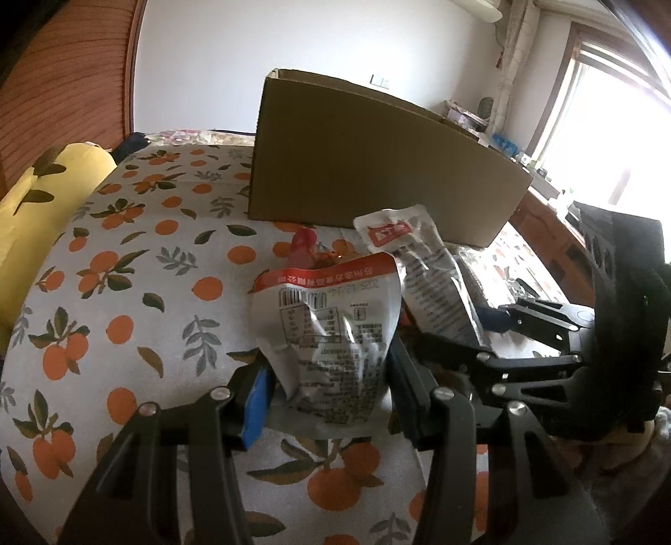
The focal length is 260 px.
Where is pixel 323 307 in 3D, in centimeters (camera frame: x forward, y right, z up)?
(10.4, -0.4, -1.2)

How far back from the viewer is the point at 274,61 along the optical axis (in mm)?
1281

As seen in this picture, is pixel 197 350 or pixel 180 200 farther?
pixel 180 200

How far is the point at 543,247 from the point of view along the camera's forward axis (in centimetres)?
105.5

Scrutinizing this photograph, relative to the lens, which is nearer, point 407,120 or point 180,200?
point 407,120

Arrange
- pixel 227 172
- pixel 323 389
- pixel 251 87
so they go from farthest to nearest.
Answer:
pixel 251 87, pixel 227 172, pixel 323 389

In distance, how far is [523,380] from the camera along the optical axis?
3.89 inches

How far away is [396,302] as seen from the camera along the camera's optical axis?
106mm

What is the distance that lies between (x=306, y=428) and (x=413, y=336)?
9.4cm

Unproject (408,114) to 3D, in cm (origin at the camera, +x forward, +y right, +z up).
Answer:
(15.7, 5.6, 12.1)

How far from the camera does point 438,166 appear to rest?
0.648 ft

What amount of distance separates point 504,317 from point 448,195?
131mm

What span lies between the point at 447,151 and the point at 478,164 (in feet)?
0.140

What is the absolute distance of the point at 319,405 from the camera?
0.308 feet

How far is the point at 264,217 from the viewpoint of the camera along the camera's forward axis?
214mm

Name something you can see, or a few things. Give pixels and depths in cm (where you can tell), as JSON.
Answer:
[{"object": "red band", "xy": [328, 273]}, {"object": "cardboard box", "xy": [378, 164], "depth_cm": 19.0}]

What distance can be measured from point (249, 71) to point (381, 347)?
6.510ft

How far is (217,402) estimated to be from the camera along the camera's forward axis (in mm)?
69
